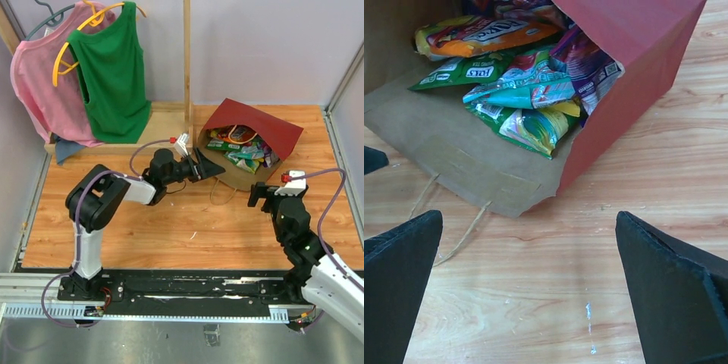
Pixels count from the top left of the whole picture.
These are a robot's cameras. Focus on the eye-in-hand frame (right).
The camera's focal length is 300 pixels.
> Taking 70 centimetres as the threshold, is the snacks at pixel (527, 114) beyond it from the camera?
no
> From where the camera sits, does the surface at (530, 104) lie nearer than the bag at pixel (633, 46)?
no
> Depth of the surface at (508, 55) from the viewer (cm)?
33.4 centimetres
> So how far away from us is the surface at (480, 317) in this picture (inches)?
10.9 inches
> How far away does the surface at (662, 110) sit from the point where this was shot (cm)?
37.6 centimetres
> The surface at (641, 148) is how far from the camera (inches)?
13.9 inches
